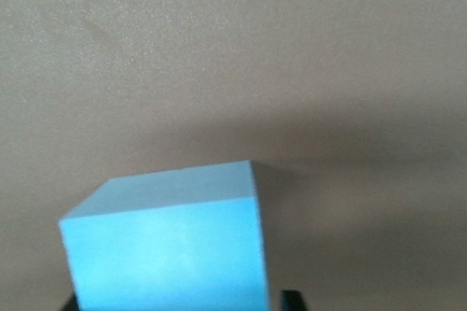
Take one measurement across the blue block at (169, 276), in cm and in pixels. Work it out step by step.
True span ≈ 5.6 cm
Edge pixels: (76, 288), (264, 264)
Span in the image = √((264 - 76)² + (288 - 264)²) = 190 px
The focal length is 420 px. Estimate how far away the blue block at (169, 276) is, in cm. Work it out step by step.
Distance from the camera = focal length × true span / span in the image = 420 × 5.6 / 190 = 12.4 cm
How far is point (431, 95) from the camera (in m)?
0.173
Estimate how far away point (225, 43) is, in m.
0.173
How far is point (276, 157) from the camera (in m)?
0.180
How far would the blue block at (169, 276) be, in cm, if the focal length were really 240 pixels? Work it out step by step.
Distance from the camera = focal length × true span / span in the image = 240 × 5.6 / 190 = 7.1 cm
